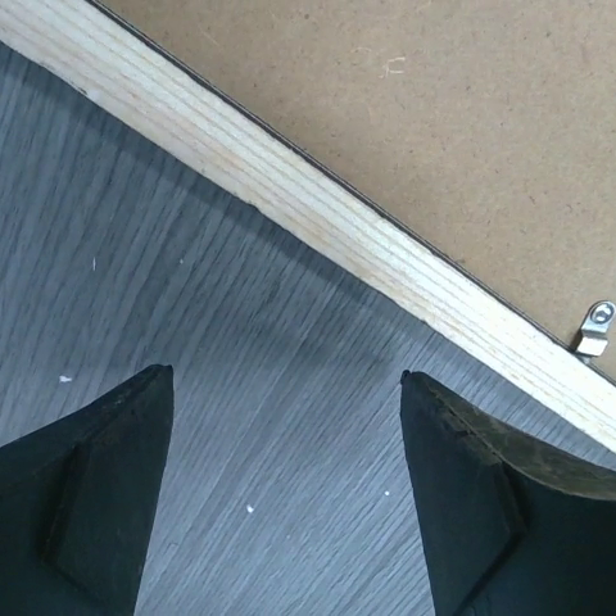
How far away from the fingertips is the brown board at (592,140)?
3.7 inches.
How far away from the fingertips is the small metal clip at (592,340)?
3.3 inches.
